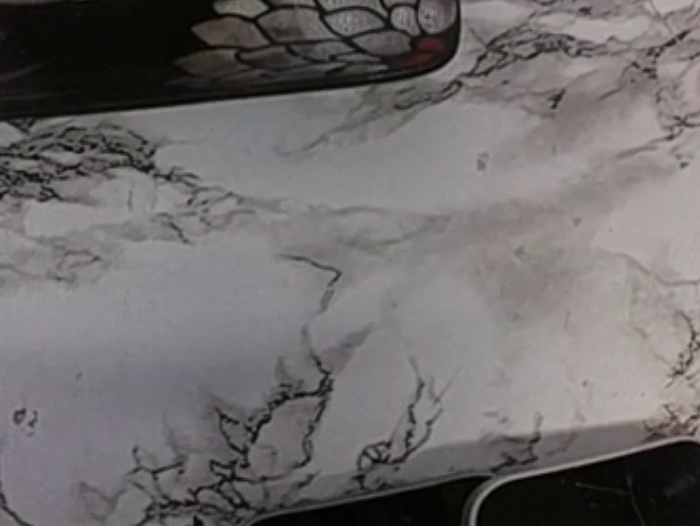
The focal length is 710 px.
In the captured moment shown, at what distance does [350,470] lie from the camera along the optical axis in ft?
0.567

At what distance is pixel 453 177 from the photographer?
0.194m

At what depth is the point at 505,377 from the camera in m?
0.179

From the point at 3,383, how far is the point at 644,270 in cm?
18.0

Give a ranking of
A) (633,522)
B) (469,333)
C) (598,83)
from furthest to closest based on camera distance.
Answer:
(598,83), (469,333), (633,522)

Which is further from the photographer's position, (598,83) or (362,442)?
(598,83)

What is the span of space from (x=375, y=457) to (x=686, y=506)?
0.261 feet

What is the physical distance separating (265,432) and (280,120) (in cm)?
8.5

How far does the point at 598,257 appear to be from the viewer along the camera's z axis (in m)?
0.188

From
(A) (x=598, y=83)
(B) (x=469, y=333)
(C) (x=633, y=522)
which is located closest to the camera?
(C) (x=633, y=522)

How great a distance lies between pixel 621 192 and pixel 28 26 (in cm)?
18.4

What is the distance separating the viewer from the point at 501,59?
0.204 m

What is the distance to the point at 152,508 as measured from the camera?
0.557 ft

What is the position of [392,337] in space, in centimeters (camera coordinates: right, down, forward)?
(1.1, 1.9, 18.2)

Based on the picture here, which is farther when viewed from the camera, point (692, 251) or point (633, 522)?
point (692, 251)

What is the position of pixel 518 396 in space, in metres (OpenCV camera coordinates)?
(0.043, 0.035, 0.178)

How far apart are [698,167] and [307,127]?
0.118m

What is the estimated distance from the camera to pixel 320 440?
0.175 metres

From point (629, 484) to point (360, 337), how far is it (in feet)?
0.252

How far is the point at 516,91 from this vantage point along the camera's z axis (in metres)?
0.201

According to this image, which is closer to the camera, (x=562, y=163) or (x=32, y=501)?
(x=32, y=501)

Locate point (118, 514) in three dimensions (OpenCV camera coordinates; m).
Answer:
(-0.060, 0.064, 0.169)

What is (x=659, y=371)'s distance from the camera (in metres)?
0.179
